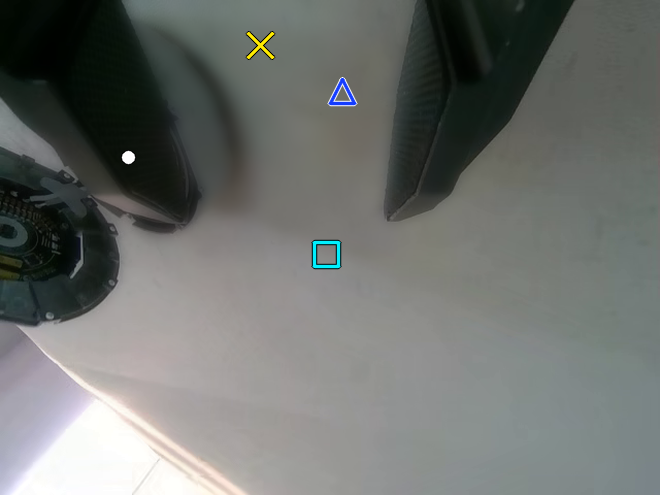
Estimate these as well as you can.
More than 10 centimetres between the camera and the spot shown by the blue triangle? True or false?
True.
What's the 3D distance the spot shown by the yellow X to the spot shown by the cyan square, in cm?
The spot shown by the yellow X and the spot shown by the cyan square sit about 10.2 centimetres from each other.
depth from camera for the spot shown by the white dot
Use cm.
Measured from the camera, the spot shown by the white dot is 7.5 centimetres away.
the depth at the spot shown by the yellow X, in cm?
The camera is separated from the spot shown by the yellow X by 15.2 centimetres.
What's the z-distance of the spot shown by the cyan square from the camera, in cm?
The estimated depth of the spot shown by the cyan square from the camera is 21.0 centimetres.
